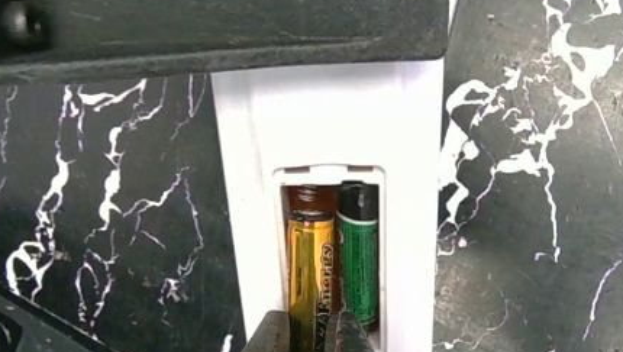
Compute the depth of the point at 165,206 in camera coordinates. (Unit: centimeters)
34.2 cm
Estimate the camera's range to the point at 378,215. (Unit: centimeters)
14.0 cm
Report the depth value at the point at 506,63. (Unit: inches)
11.2 in
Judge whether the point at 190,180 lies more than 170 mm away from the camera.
yes
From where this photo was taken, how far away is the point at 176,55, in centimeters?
11.2 cm
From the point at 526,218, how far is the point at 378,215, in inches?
6.6 in
